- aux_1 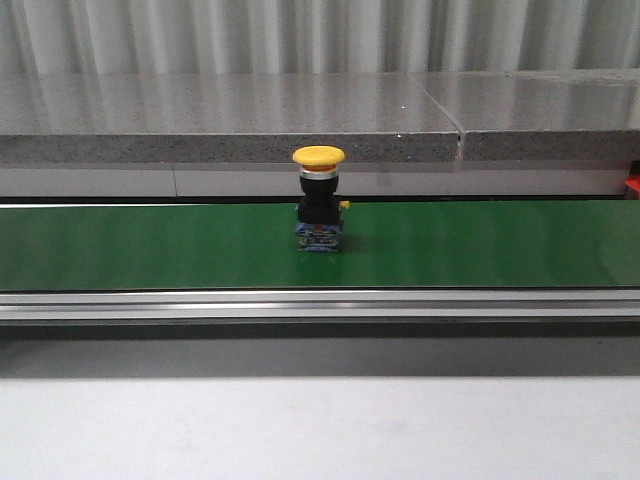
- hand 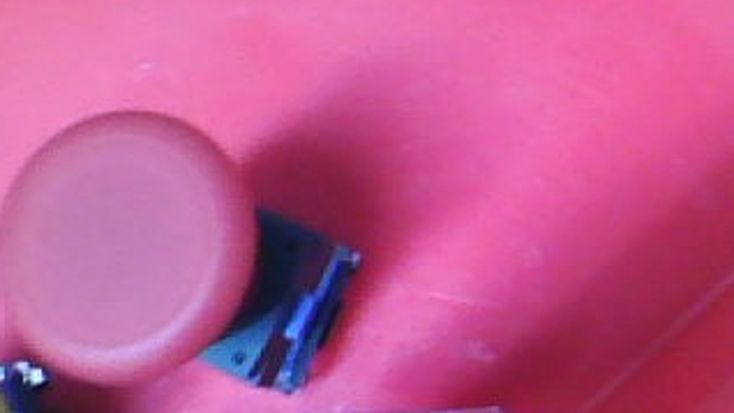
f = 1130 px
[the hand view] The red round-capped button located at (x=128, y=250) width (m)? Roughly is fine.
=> 0.04
